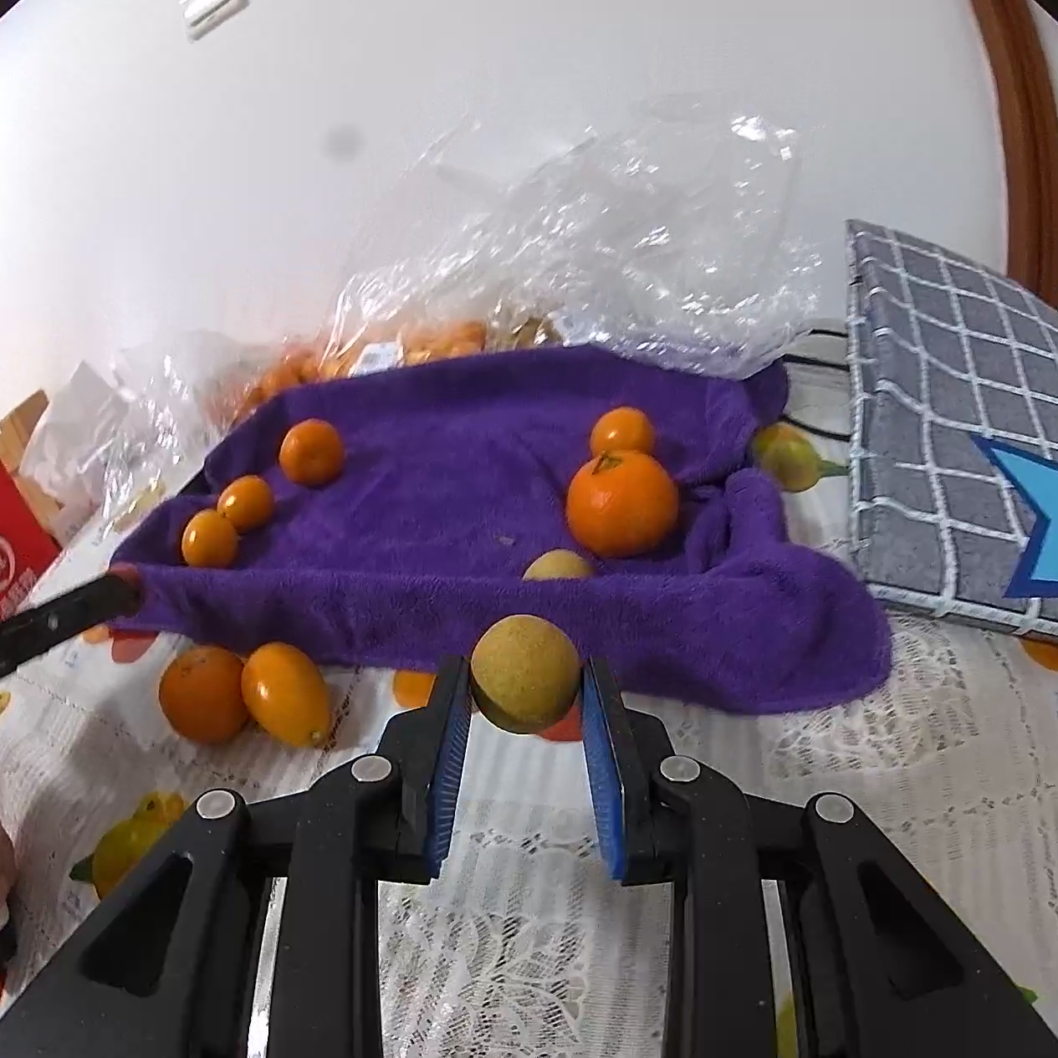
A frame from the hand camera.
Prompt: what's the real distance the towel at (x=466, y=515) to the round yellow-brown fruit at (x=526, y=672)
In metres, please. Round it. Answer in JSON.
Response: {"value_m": 0.15}

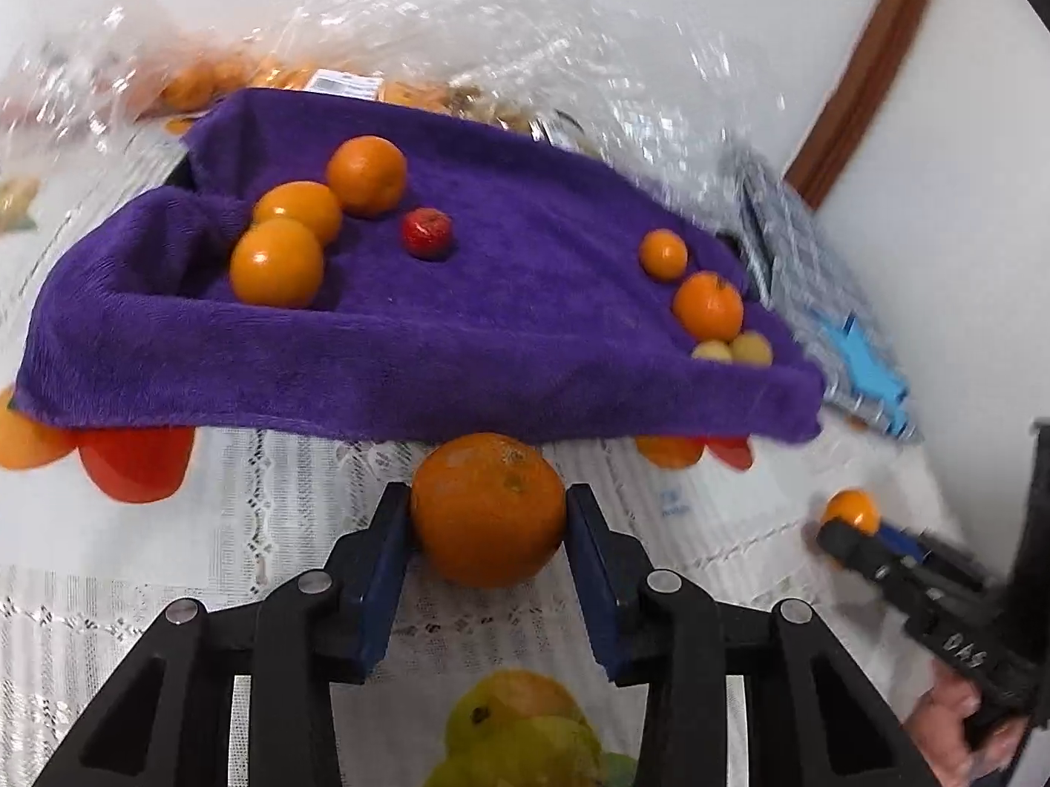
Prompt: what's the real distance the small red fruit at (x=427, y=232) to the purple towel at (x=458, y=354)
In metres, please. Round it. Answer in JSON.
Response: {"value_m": 0.09}

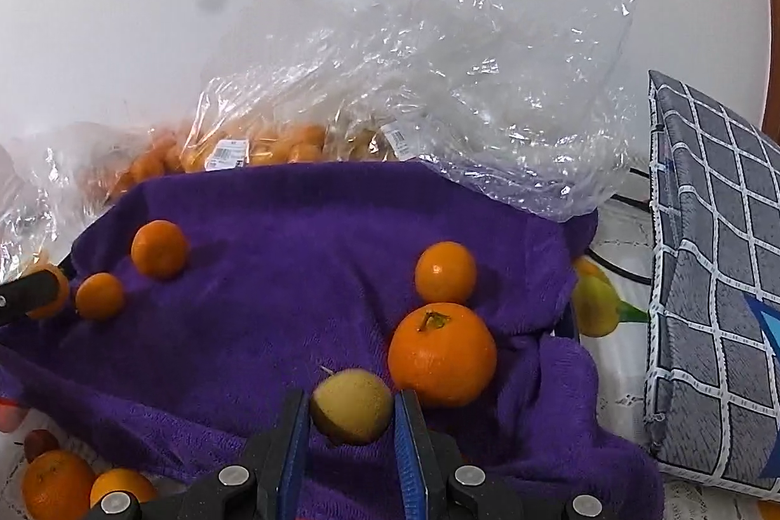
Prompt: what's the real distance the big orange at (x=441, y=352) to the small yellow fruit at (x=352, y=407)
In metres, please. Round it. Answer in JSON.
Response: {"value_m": 0.05}

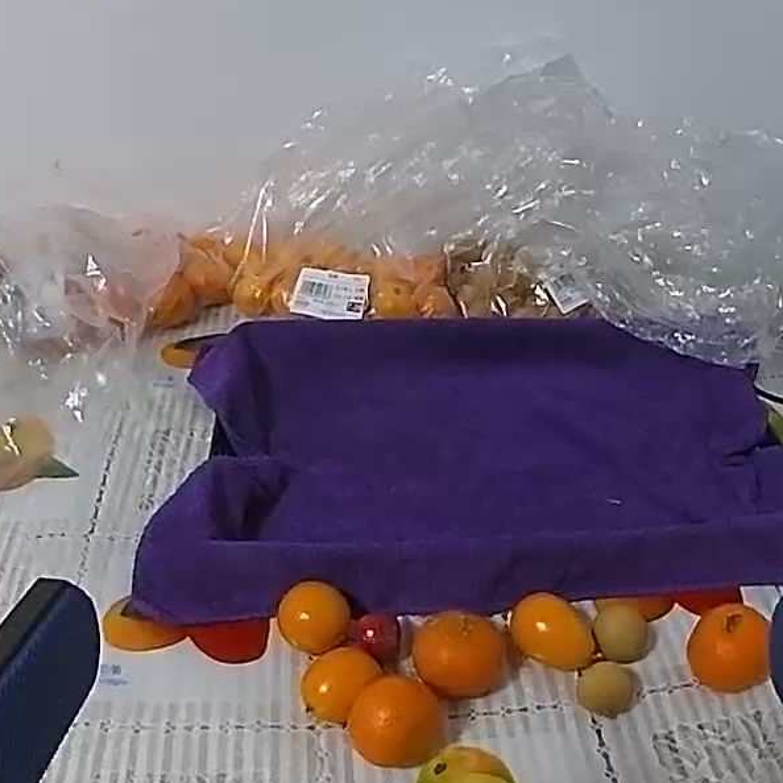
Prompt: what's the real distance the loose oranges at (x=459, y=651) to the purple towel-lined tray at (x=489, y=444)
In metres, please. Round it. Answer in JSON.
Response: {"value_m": 0.18}

